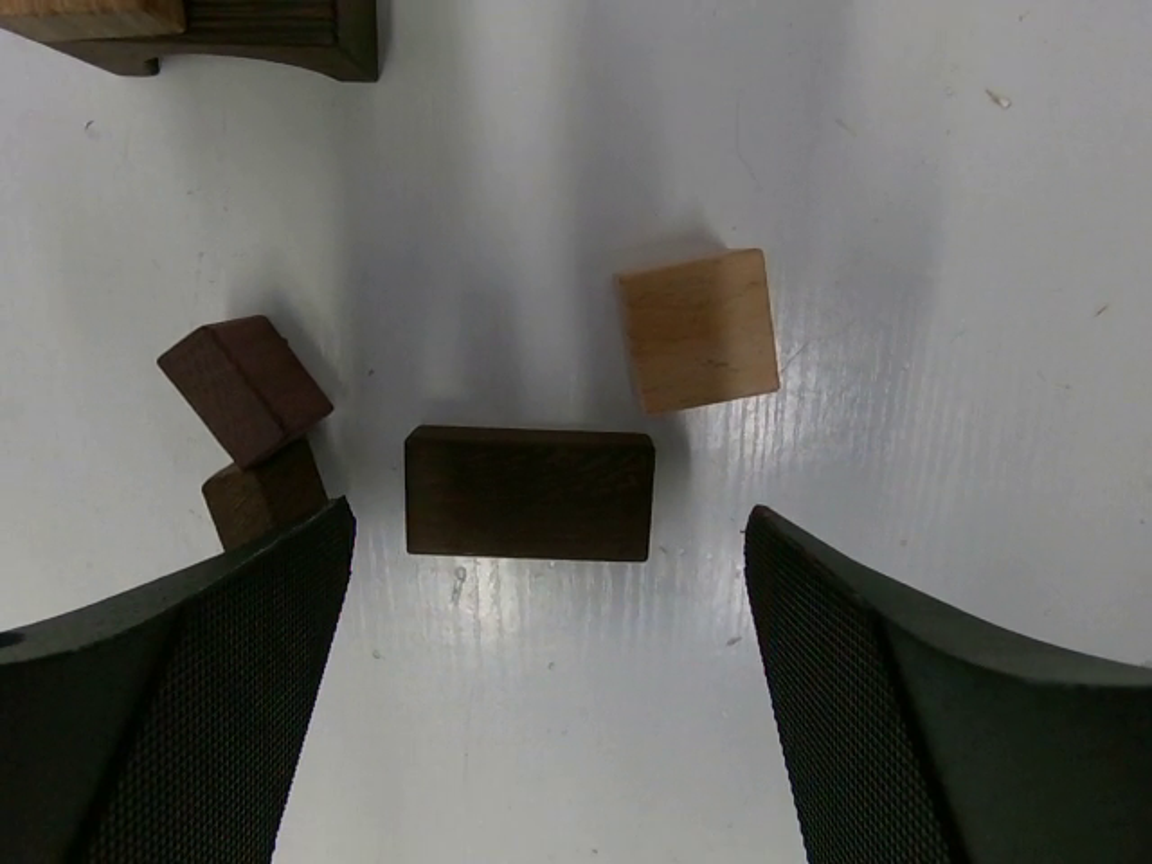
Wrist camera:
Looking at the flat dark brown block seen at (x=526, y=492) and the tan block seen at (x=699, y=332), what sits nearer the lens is the tan block.
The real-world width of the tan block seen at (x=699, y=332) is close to 3.0 cm.
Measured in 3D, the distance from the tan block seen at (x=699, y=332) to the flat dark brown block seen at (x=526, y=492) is 5.6 cm.
